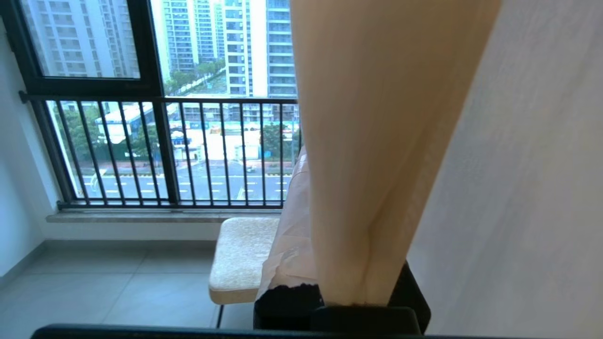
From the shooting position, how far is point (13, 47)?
66.63 inches

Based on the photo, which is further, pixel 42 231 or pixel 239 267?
pixel 42 231

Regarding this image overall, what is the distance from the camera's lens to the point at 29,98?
1.782 metres

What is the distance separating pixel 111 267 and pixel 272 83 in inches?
61.40

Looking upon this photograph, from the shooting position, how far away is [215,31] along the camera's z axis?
1710 mm

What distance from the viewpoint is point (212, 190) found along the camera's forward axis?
2159 mm

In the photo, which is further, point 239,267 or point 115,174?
point 115,174

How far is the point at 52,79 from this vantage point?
1.783 m

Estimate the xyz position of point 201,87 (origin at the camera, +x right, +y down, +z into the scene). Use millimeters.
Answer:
(-635, -512, 1851)

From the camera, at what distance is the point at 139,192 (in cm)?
214.6

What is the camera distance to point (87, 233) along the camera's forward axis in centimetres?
208.5

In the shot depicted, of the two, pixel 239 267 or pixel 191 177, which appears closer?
pixel 239 267

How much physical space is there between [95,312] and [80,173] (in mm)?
958

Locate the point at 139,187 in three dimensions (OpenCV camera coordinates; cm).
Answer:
(-117.7, 11.5, 213.2)

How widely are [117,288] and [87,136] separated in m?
0.992

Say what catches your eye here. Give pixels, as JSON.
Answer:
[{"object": "curtains", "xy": [386, 117]}]

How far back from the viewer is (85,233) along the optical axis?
6.838ft

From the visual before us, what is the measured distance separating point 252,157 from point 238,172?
157 millimetres
